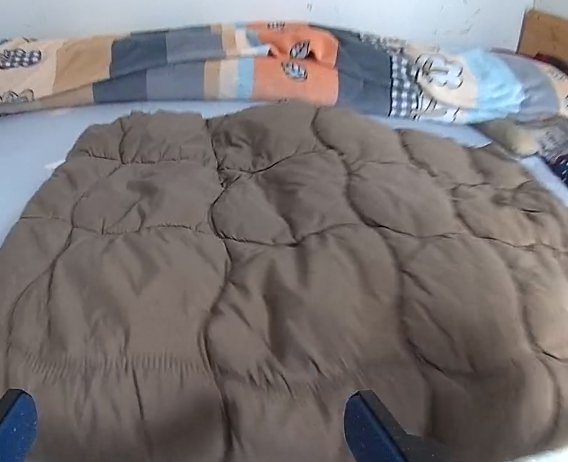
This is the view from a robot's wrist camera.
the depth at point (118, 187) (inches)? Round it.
10
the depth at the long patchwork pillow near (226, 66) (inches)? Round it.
29
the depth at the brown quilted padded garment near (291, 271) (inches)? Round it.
8
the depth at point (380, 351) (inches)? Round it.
7
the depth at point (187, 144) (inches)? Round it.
13
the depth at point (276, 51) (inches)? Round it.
30
